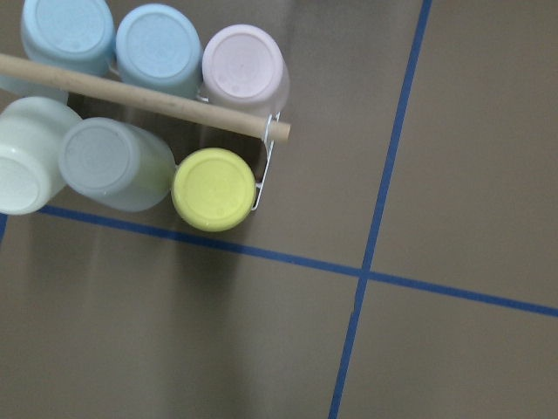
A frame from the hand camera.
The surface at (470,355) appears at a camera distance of 18.2 inches.
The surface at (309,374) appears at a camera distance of 17.9 inches.
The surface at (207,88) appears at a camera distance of 11.5 inches.
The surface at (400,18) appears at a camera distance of 17.5 inches.
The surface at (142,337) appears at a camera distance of 17.5 inches.
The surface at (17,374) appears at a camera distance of 17.4 inches.
